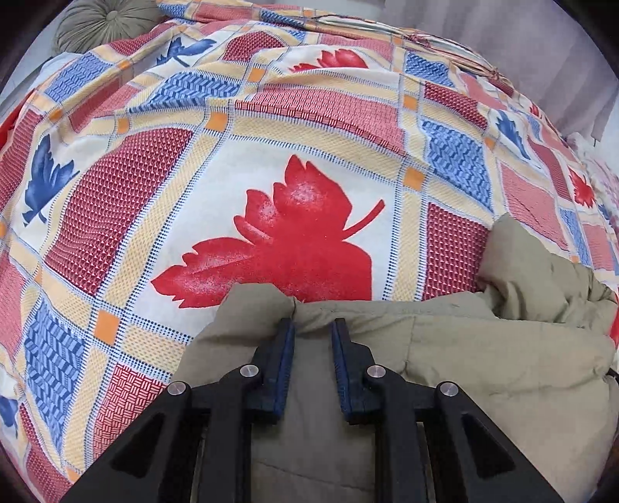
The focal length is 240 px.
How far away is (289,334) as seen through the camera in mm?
107

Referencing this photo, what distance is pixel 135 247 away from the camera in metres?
0.124

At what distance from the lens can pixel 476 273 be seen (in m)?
0.167

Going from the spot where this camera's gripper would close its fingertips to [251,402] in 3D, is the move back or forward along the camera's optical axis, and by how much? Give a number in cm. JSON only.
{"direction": "back", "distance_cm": 6.3}

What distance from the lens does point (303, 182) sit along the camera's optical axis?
0.549 feet

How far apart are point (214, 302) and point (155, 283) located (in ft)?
0.133

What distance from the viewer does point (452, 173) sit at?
7.63 inches

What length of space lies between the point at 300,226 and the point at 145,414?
0.138 meters

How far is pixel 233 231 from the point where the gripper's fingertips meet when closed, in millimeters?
77

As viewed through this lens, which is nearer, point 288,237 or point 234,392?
point 234,392

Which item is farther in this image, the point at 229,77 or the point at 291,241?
the point at 229,77

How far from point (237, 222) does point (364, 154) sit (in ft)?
0.368

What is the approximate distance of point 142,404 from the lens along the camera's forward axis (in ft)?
0.290

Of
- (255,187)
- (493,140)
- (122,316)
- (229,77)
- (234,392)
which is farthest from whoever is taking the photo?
(493,140)

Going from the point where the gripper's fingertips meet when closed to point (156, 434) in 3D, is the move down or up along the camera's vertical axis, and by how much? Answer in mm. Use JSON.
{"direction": "down", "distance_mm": 18}

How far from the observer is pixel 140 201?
0.454 ft

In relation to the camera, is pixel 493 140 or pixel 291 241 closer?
pixel 291 241

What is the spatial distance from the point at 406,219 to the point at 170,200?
0.175m

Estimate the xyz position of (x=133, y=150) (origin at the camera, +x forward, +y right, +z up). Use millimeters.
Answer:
(145, -152, 97)

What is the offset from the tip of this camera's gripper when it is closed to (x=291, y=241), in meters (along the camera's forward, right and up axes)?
(0.024, -0.013, 0.050)

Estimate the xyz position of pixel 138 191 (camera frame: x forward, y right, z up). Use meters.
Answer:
(0.140, -0.130, 0.055)

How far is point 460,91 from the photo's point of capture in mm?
266

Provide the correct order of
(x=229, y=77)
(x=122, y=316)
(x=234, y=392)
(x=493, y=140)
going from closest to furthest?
1. (x=234, y=392)
2. (x=122, y=316)
3. (x=229, y=77)
4. (x=493, y=140)

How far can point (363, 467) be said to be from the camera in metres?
0.068

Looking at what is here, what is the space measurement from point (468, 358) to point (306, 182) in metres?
0.160

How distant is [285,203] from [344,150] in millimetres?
65

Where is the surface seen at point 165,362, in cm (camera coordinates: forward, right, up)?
(10.4, -8.0, -5.3)
